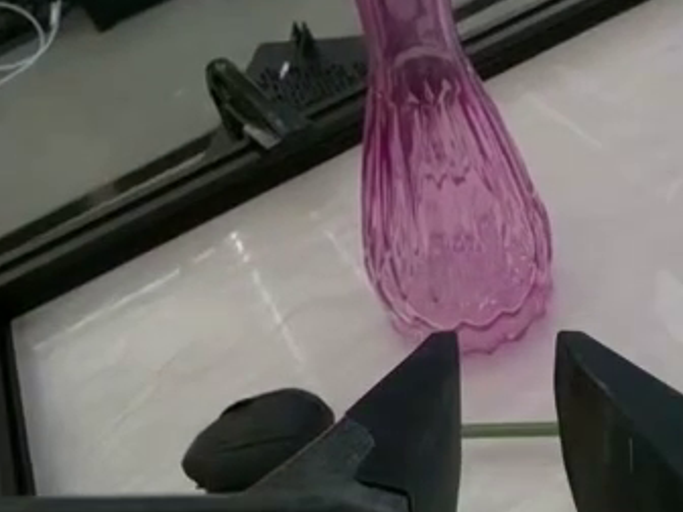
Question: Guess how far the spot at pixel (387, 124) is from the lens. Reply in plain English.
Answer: The spot at pixel (387, 124) is at a depth of 7.2 inches.

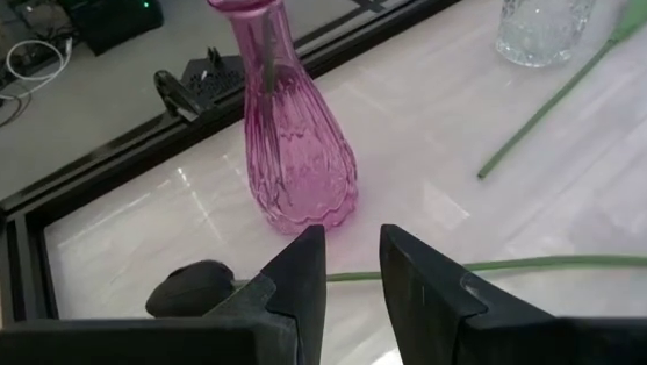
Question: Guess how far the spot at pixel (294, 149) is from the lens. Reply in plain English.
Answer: The spot at pixel (294, 149) is at a depth of 7.8 inches.

